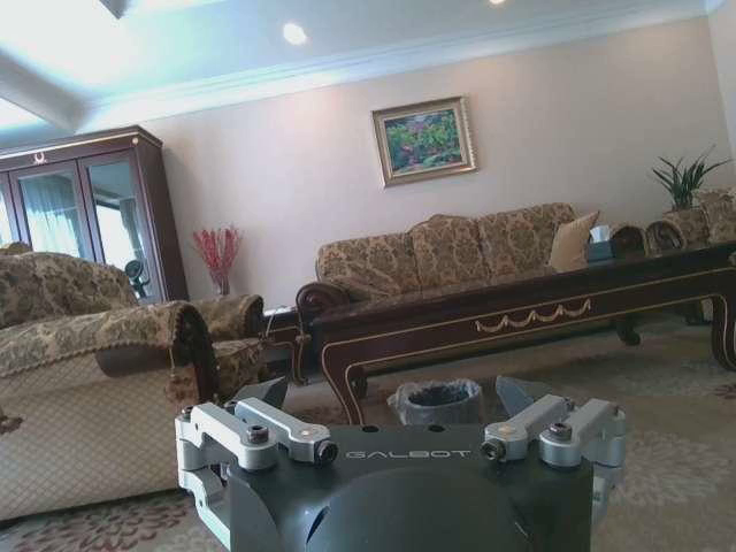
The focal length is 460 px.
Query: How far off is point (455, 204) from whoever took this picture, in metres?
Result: about 3.786 metres
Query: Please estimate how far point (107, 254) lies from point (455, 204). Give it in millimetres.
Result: about 2752 millimetres
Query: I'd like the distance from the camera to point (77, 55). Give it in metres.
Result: about 3.098 metres
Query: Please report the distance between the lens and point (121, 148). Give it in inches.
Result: about 131.1 inches
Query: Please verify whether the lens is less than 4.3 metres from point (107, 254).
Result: yes
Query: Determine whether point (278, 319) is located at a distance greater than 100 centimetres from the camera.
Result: yes
